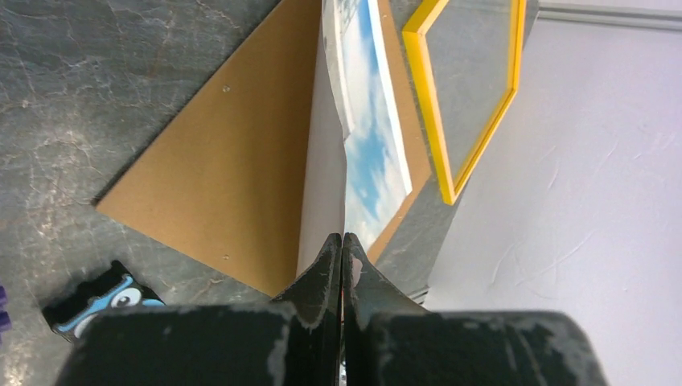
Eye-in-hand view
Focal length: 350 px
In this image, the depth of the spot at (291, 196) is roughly 34 cm.
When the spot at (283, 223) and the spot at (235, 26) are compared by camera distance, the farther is the spot at (283, 223).
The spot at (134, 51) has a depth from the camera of 20 cm.
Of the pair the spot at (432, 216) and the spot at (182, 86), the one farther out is the spot at (432, 216).
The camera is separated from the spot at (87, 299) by 21 cm.
